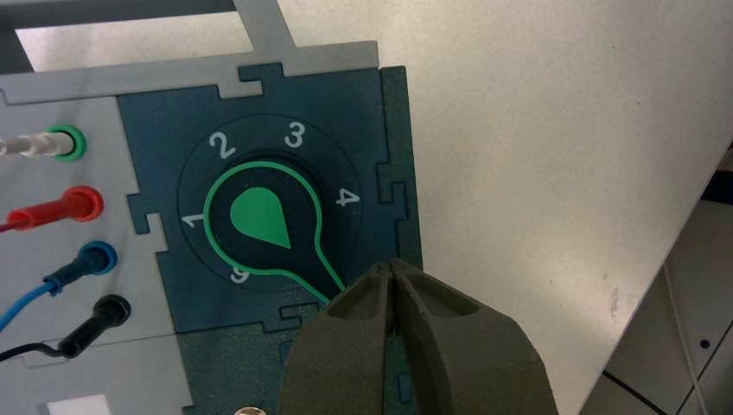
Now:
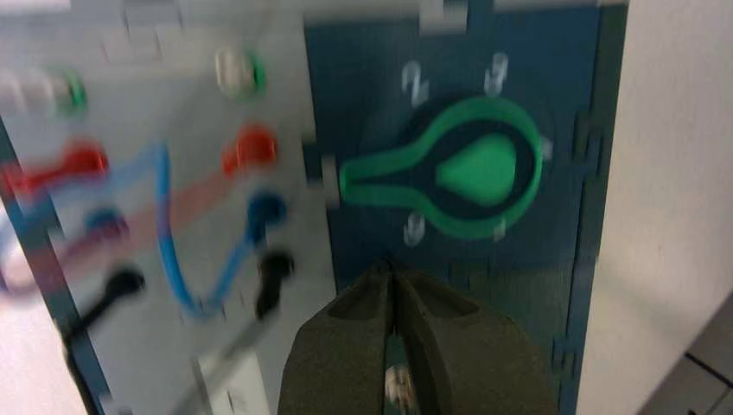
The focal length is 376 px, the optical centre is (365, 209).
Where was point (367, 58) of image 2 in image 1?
[176, 123]
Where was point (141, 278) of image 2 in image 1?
out of view
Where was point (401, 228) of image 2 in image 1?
[229, 277]
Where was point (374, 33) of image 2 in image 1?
[179, 102]
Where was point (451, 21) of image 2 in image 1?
[247, 85]
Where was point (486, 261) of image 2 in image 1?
[318, 302]
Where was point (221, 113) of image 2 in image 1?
[48, 175]
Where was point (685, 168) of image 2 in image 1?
[565, 204]
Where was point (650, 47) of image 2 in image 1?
[509, 96]
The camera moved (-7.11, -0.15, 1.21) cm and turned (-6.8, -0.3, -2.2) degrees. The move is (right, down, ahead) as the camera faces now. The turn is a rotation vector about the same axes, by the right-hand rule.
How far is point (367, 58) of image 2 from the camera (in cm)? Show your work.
Match in image 1: (176, 123)
Lens distortion: small
Corrected for the turn = (176, 123) rotated by (6.8, 0.3, 2.2) degrees = (176, 67)
Shift in x = 176 - 367 = -191 px
Pixels from centre = 176 - 365 = -189 px
Depth = (focal length × move right - pixels from centre × move ahead) / shift = (376 × (-7.11) - (-189) × 1.21) / (-191) = (-2673.36 - (-228.69)) / (-191) = -2444.67 / (-191) = 12.8 cm
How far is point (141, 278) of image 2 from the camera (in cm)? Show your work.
Match in image 1: out of view, so can't triangulate
Depth by eye ≈ 14.5 cm
